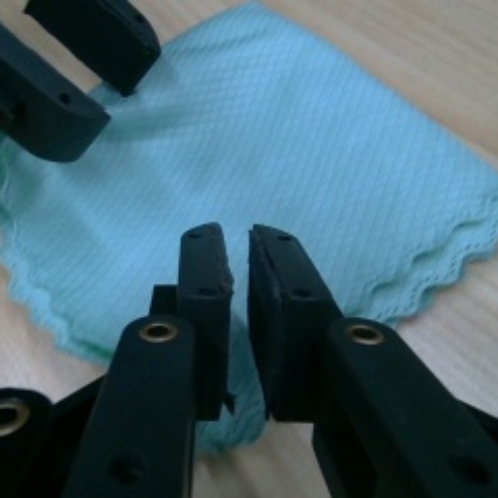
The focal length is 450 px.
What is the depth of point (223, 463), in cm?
10.3
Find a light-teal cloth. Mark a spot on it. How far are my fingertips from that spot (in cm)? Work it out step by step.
Where the fingertips would meet: pixel (234, 275), depth: about 11.2 cm
Light-teal cloth: pixel (262, 135), depth: about 15.0 cm
Ahead = object depth - fingertip depth = 15.0 - 11.2 = 3.8 cm
Right of the fingertips: about 1.2 cm
Down from the fingertips: about -4.4 cm
Total distance = sqrt(ahead^2 + right^2 + down^2) = sqrt(3.8^2 + 1.2^2 + (-4.4)^2) = 5.9 cm
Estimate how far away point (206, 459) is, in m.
0.104
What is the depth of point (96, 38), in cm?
14.1
